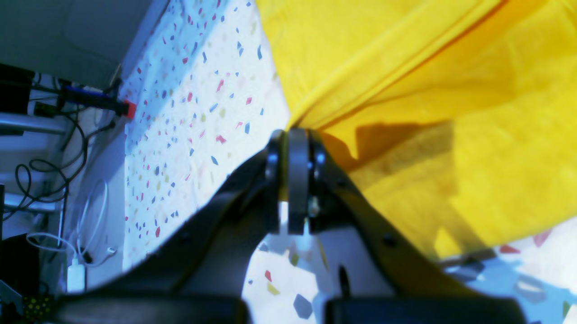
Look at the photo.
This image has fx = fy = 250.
Prompt: Let me know the depth of the point at (457, 202).
Response: about 10.5 centimeters

Prompt: In this image, is the cloth at (428, 112) over 30 centimeters away from the camera?
Response: no

Prompt: The point at (571, 258) — depth?
Response: about 8.2 centimeters

